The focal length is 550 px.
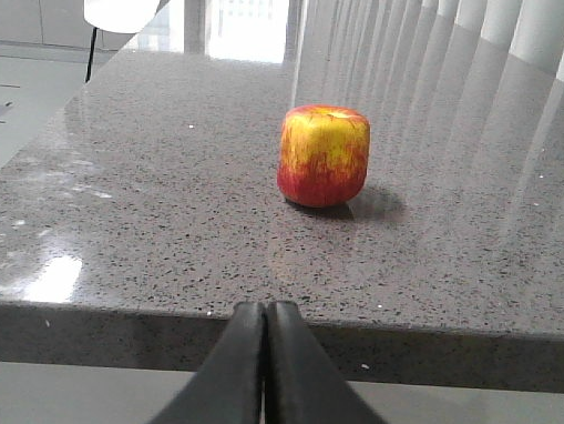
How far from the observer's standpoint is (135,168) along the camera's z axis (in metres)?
0.423

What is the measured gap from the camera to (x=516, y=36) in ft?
3.331

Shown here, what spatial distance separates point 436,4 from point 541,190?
111.6 centimetres

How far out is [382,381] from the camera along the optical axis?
0.986 ft

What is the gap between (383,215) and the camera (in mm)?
395

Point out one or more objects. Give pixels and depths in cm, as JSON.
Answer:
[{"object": "apple", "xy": [324, 155], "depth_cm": 36.3}]

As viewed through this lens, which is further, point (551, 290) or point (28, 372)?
point (551, 290)

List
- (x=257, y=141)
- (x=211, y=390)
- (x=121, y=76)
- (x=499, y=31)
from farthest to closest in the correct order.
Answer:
(x=499, y=31)
(x=121, y=76)
(x=257, y=141)
(x=211, y=390)

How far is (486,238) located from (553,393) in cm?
10.9

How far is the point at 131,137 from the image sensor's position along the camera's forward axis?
48.0cm

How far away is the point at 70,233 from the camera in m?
0.329

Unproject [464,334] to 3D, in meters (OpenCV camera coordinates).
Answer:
(0.095, 0.064, 0.290)

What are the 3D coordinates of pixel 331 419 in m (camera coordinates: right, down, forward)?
(0.007, 0.028, 0.075)

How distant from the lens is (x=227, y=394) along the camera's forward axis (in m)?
0.080

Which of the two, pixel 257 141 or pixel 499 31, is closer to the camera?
pixel 257 141

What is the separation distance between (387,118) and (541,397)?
0.360 meters

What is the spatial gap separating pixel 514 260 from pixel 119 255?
248mm

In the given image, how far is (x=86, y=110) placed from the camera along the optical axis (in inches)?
20.86
